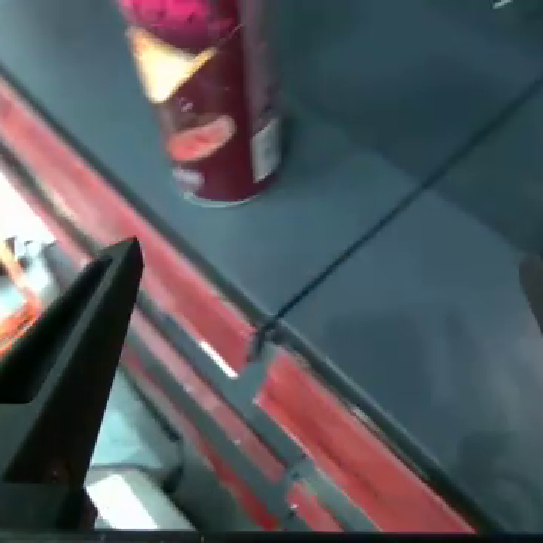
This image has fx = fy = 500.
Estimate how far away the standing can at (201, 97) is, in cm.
24.0
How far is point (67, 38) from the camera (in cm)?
37.9
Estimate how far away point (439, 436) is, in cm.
22.0
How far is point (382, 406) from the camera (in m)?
0.226
